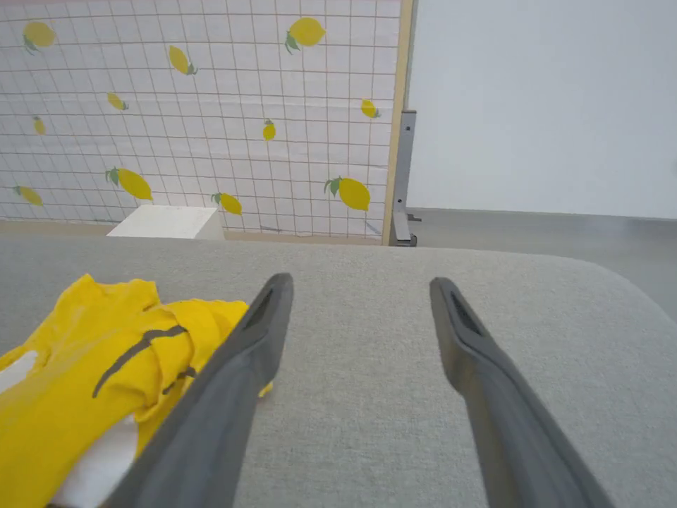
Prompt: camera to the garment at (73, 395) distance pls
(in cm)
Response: 18.1 cm

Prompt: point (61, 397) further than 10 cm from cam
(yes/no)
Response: yes

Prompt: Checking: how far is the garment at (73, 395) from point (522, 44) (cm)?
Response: 105.4 cm

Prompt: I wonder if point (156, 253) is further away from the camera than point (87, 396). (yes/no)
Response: yes

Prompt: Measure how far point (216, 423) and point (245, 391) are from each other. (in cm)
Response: 1.0 cm

